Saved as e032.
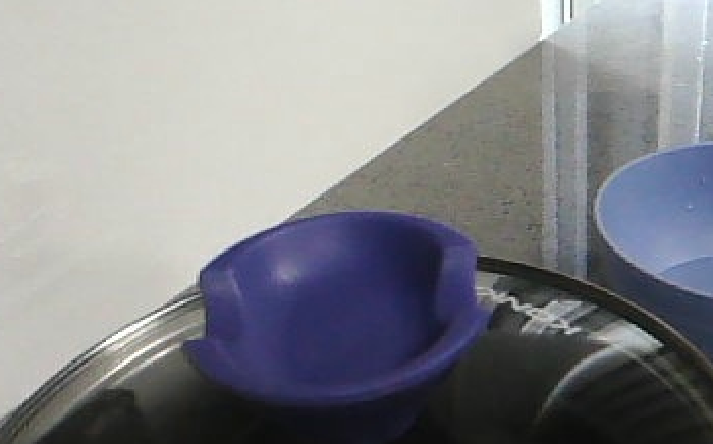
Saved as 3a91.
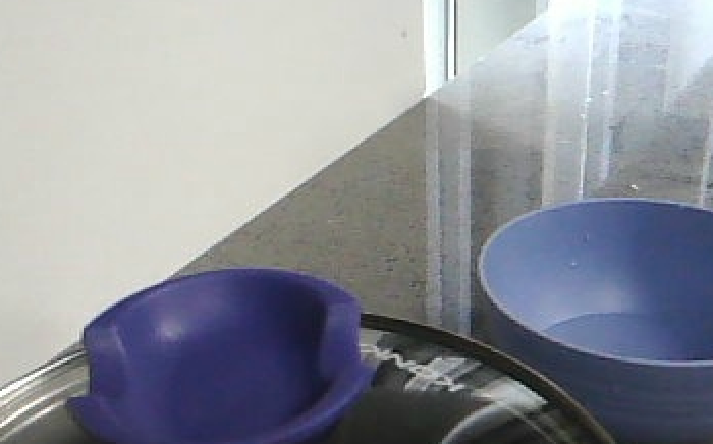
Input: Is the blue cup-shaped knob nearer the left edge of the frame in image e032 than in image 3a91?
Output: No.
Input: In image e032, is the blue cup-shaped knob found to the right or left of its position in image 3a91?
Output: Right.
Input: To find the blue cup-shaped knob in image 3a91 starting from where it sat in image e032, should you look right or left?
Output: Left.
